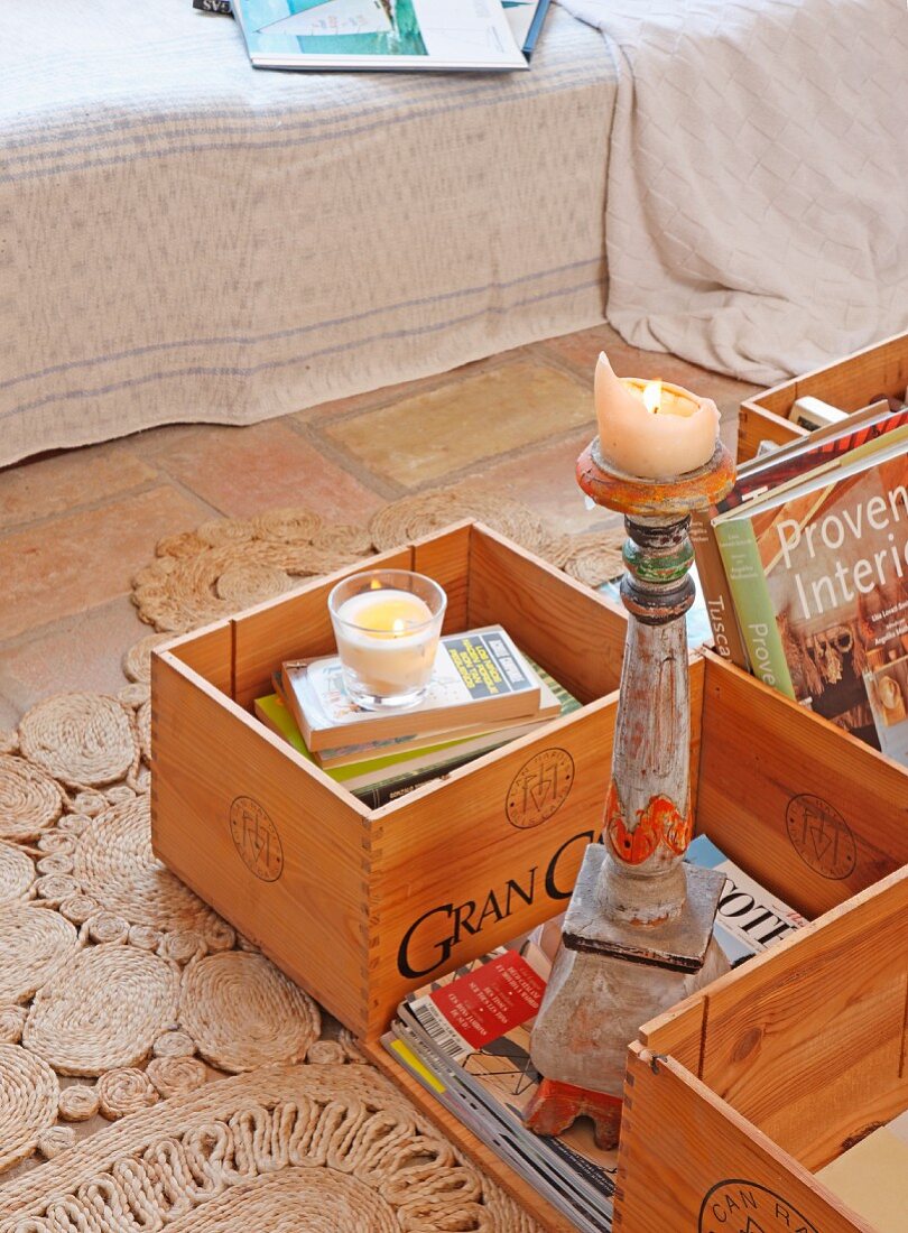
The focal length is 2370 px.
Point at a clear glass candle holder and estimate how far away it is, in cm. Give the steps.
Location: (387, 636)
Opposite edges: (385, 710), (388, 569)
Size in the image = sqrt((388 - 385)^2 + (710 - 569)^2) = 141 px
Real size ≈ 9.2 cm
Distance = focal length * real size / size in the image = 2370 * 9.2 / 141 = 154.6 cm
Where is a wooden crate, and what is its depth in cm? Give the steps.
Location: (400, 850)
Opposite edges: (188, 883), (618, 668)
Size in the image = sqrt((618 - 188)^2 + (883 - 668)^2) = 481 px
Real size ≈ 31.2 cm
Distance = focal length * real size / size in the image = 2370 * 31.2 / 481 = 153.7 cm
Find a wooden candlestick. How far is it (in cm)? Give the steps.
Location: (640, 825)
Opposite edges: (601, 1146), (675, 480)
Size in the image = sqrt((675 - 601)^2 + (1146 - 480)^2) = 670 px
Real size ≈ 39.4 cm
Distance = focal length * real size / size in the image = 2370 * 39.4 / 670 = 139.4 cm
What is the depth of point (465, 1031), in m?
1.48
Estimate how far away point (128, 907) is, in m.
1.63
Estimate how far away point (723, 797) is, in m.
1.60
